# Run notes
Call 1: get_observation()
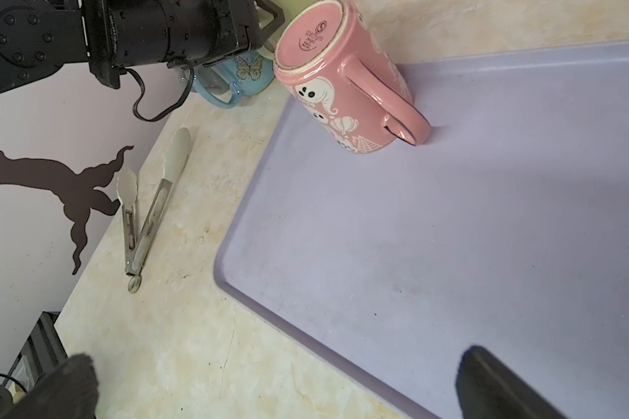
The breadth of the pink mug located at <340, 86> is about 8.0 centimetres.
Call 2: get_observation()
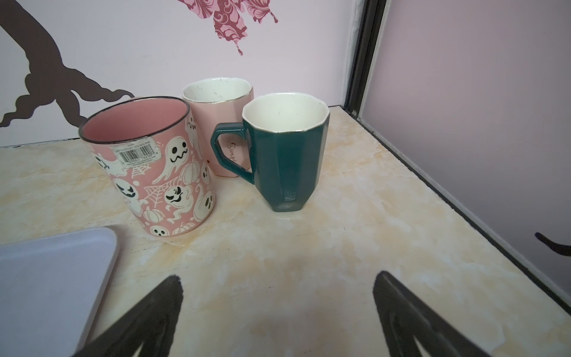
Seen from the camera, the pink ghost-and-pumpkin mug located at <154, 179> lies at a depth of 17.7 centimetres.
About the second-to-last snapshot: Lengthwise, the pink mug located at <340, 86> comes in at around 14.3 centimetres.
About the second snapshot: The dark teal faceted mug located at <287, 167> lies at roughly 19.8 centimetres from the camera.
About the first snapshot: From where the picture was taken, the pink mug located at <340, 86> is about 31.1 centimetres away.
